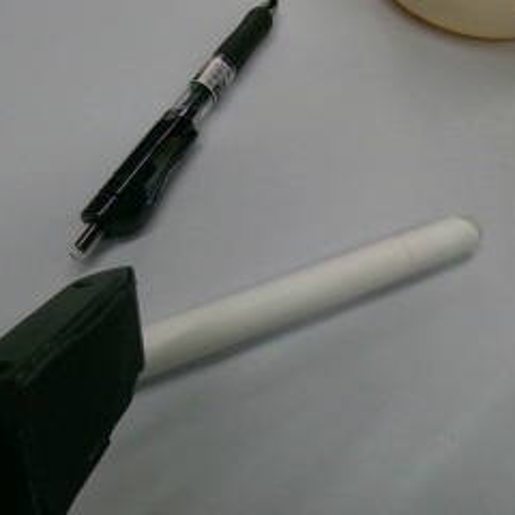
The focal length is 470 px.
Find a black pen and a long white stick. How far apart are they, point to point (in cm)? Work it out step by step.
Black pen: at (174, 129), depth ≈ 15.7 cm
Long white stick: at (310, 290), depth ≈ 13.2 cm
Difference across the image ≈ 6.9 cm
Depth difference = 15.7 - 13.2 = 2.5 cm
Straight-line distance = √(difference across the image² + depth difference²) = √(6.9² + 2.5²) = 7.3 cm
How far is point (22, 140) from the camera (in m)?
0.160
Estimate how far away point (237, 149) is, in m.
0.169
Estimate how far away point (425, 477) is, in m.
0.118
